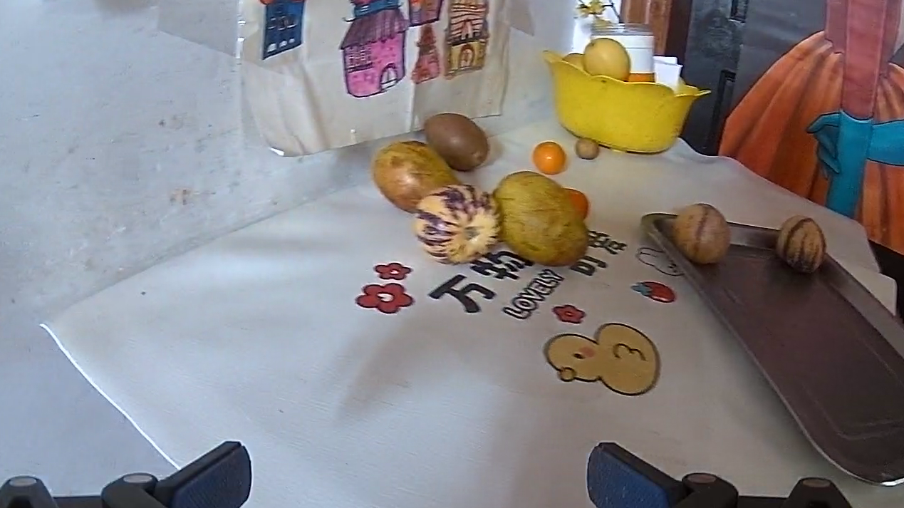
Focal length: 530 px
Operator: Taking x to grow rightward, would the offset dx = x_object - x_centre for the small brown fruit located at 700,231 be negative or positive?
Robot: Positive
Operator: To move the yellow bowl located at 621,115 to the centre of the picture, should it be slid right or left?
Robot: Left
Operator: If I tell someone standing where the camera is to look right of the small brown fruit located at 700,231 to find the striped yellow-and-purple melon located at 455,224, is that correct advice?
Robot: No
